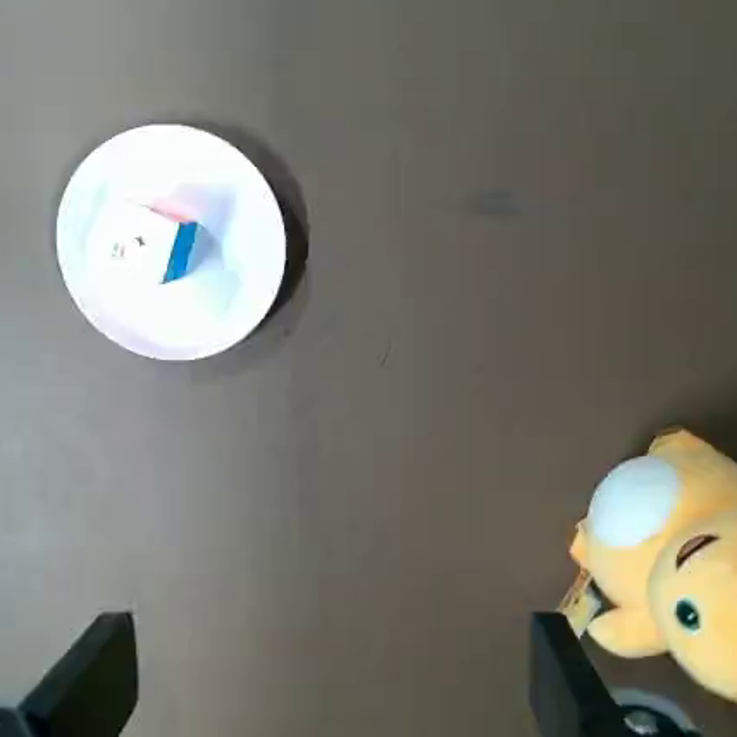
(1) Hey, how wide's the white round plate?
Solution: 18.8 cm
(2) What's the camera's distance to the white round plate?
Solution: 55.2 cm
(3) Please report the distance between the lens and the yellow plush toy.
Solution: 38.8 cm
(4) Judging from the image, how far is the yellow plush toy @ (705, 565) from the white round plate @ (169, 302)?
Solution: 43.5 cm
